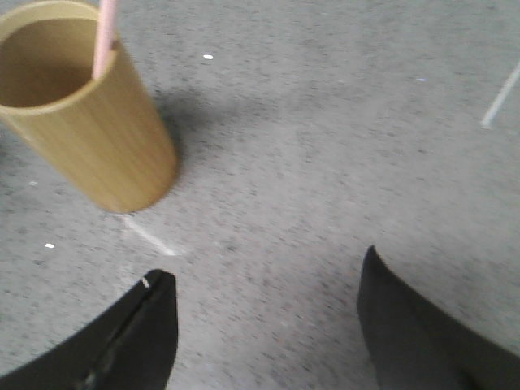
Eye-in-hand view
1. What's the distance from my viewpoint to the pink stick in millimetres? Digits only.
202
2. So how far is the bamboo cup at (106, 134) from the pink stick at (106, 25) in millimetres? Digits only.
59
